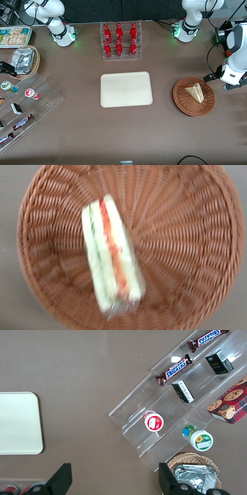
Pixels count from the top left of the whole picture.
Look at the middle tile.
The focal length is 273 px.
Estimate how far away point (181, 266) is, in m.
0.394
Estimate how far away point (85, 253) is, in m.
0.398
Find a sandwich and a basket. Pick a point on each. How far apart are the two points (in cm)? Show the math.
Sandwich: at (111, 257), depth: about 31.4 cm
Basket: at (192, 211), depth: about 37.6 cm
Gap across the image: about 12.9 cm
Depth gap = 37.6 - 31.4 = 6.2 cm
Total distance = sqrt(gap across the image^2 + depth gap^2) = sqrt(12.9^2 + 6.2^2) = 14.3 cm
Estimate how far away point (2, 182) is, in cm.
39.6
